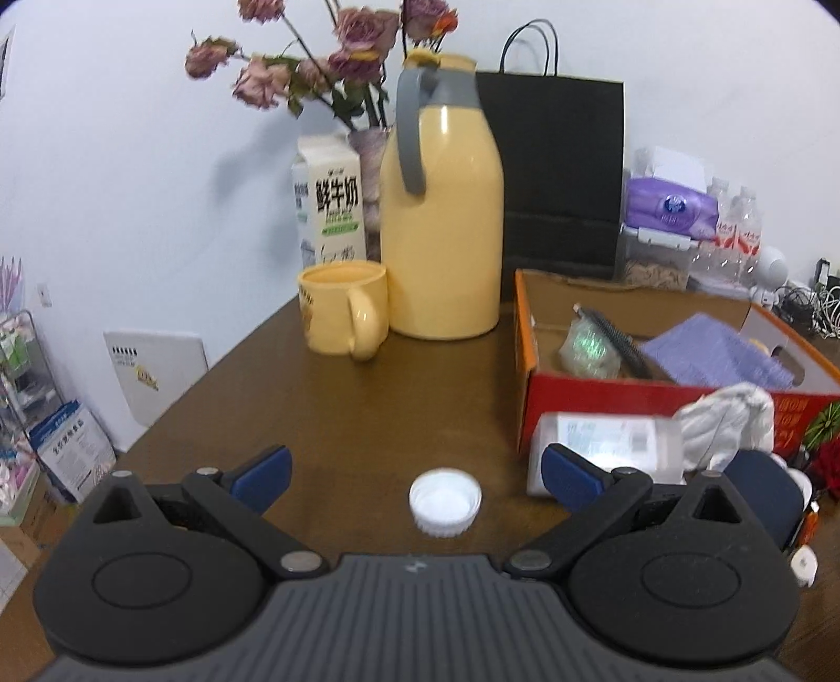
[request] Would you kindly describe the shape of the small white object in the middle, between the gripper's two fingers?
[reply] It is round, like a short cylinder.
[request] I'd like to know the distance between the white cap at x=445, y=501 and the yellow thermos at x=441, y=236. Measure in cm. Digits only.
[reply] 26.1
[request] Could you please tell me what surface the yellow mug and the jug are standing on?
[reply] A dark brown tabletop
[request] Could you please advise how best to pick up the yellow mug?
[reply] Grip it by its handle
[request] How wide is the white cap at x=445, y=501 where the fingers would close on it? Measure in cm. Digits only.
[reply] 4.0
